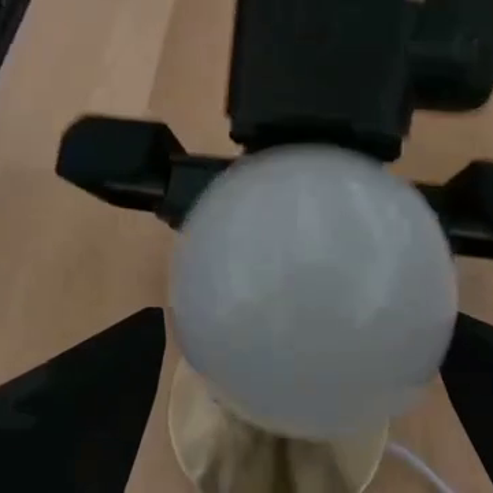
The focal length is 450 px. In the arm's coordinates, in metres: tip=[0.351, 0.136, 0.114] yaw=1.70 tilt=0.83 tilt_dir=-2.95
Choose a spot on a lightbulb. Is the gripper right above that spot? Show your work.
Lightbulb: pixel (315, 289)
Going straight down, the gripper lands at: (298, 324)
Gap right in the picture ≈ 0.003 m
Gap up in the picture ≈ -0.001 m
Picture right, in the arm's axes = (cos(yaw), sin(yaw)) = (cos(1.70), sin(1.70)) = (-0.129, 0.992)
Picture up, in the arm's axes = (-sin(yaw), cos(yaw)) = (-0.992, -0.129)
Move = gap right · picture right + gap up · picture up = 0.003 · (-0.129, 0.992) + (-0.001) · (-0.992, -0.129) = (0.001, 0.003) m
Target = tip + move = (0.351, 0.136) + (0.001, 0.003) = (0.352, 0.139) m
Distance to move = √(0.001² + 0.003²) = 0.003 m
Lined up (within 0.02 m)? 0.003 < 0.02, so yes
